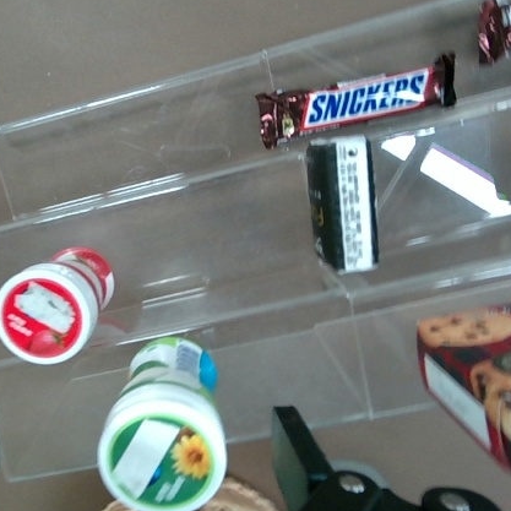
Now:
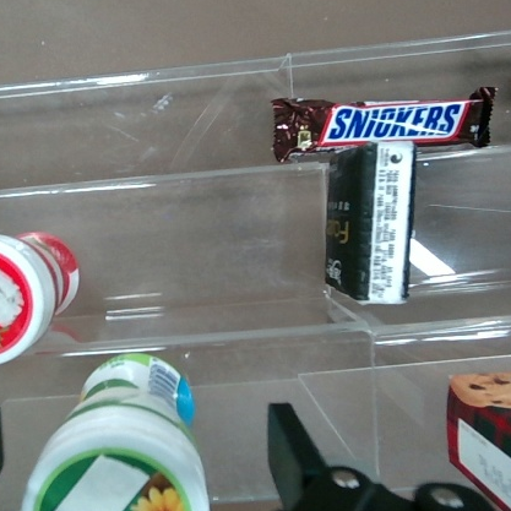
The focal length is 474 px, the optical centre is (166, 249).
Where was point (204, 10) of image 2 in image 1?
[184, 18]
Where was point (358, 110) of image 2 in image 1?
[331, 94]
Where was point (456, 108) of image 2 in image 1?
[420, 78]
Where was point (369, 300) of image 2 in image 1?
[346, 270]
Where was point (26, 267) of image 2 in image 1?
[72, 287]
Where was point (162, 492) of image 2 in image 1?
[190, 437]
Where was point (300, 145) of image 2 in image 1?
[285, 132]
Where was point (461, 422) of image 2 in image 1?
[426, 358]
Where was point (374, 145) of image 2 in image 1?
[332, 144]
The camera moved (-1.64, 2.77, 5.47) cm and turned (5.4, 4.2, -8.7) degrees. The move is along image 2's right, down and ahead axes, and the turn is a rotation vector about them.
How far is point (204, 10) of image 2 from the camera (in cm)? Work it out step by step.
Same point in image 1: (184, 18)
Lens distortion: small
Corrected for the turn = (184, 18) rotated by (-5.4, -4.2, 8.7) degrees = (179, 74)
Disparity in y = 74 - 10 = 64 px
Pixels from centre = 74 - 249 = -175 px
Depth = (focal length * move down - pixels from centre * move ahead) / disparity = (474 * 2.77 - (-175) * 5.47) / 64 = (1312.98 - (-957.25)) / 64 = 2270.23 / 64 = 35.5 cm
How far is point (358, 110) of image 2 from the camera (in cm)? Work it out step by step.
Same point in image 1: (331, 94)
Lens distortion: small
Corrected for the turn = (331, 94) rotated by (-5.4, -4.2, 8.7) degrees = (307, 168)
Disparity in y = 168 - 110 = 58 px
Pixels from centre = 168 - 249 = -81 px
Depth = (focal length * move down - pixels from centre * move ahead) / disparity = (474 * 2.77 - (-81) * 5.47) / 58 = (1312.98 - (-443.07)) / 58 = 1756.05 / 58 = 30.3 cm
